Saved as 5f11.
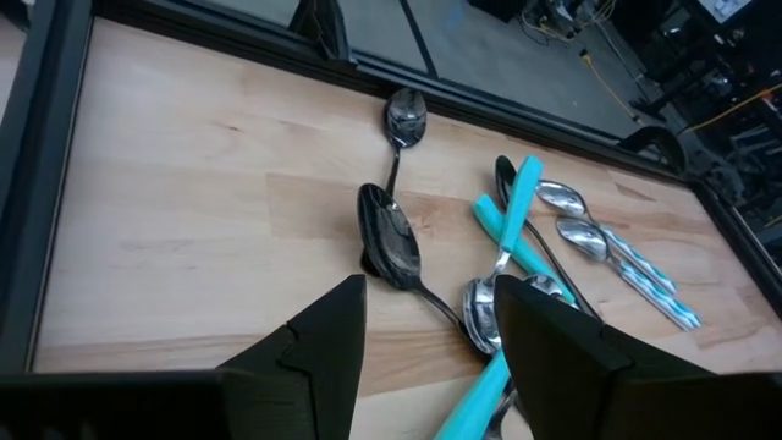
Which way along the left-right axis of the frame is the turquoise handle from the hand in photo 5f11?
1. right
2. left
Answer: 1
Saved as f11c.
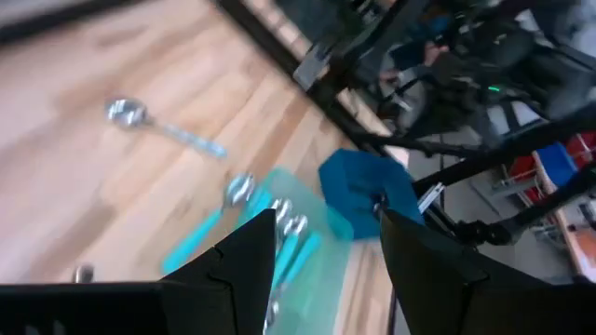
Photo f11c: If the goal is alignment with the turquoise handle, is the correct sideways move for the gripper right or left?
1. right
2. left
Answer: 2
